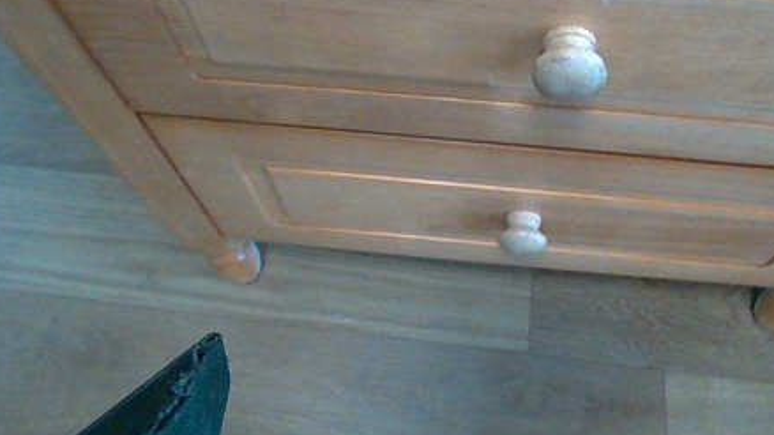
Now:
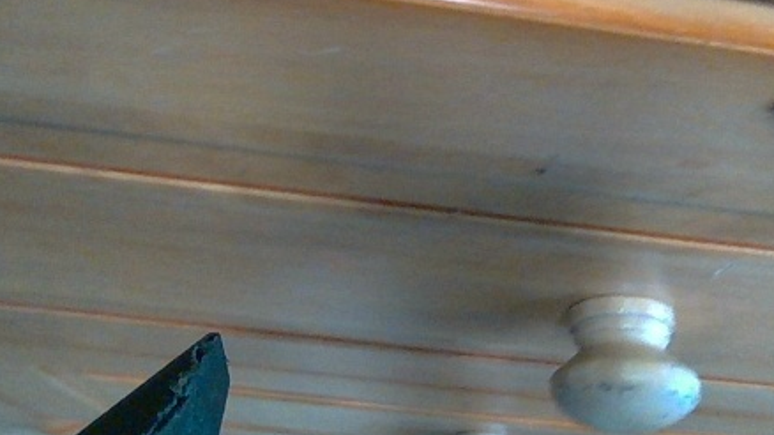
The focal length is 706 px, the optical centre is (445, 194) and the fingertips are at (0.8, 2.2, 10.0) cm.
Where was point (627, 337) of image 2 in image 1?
[566, 42]
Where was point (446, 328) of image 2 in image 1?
[481, 69]
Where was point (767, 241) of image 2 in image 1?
out of view
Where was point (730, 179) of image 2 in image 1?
out of view
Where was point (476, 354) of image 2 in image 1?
[503, 99]
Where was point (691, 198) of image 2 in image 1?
out of view
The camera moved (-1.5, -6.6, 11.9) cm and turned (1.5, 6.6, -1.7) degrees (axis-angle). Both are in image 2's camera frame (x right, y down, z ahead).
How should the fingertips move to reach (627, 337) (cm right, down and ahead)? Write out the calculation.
Match in image 1: (566, 42)
Lens distortion: small
Without the rotation = (566, 42) rotated by (-1.5, -6.6, 1.7) degrees = (487, 66)
Shift in y = 66 - 337 = -271 px
Pixels from centre = 66 - 194 = -128 px
Depth = (focal length * move down - pixels from centre * move ahead) / shift = (706 * (-6.6) - (-128) * 11.9) / (-271) = (-4659.6 - (-1523.2)) / (-271) = -3136.4 / (-271) = 11.6 cm
Right of the camera = (x - centre x) * depth / focal length = (627 - 445) * 11.6 / 706 = 3.0 cm
Down from the camera = (y - centre y) * depth / focal length = (337 - 194) * 11.6 / 706 = 2.3 cm
Offset = (right, down, depth) - fingertips = (3.0, 2.3, 11.6) - (0.8, 2.2, 10.0) = (2.2, 0.1, 1.6) cm
Is that point where the fingertips would close? maybe
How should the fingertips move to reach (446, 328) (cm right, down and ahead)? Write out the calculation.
Match in image 1: (481, 69)
Lens distortion: small
Without the rotation = (481, 69) rotated by (-1.5, -6.6, 1.7) degrees = (403, 88)
Shift in y = 88 - 328 = -240 px
Pixels from centre = 88 - 194 = -106 px
Depth = (focal length * move down - pixels from centre * move ahead) / shift = (706 * (-6.6) - (-106) * 11.9) / (-240) = (-4659.6 - (-1261.4)) / (-240) = -3398.2 / (-240) = 14.2 cm
Right of the camera = (x - centre x) * depth / focal length = (446 - 445) * 14.2 / 706 = 0.0 cm
Down from the camera = (y - centre y) * depth / focal length = (328 - 194) * 14.2 / 706 = 2.7 cm
Offset = (right, down, depth) - fingertips = (0.0, 2.7, 14.2) - (0.8, 2.2, 10.0) = (-0.8, 0.5, 4.2) cm
Is that point where the fingertips would close? no
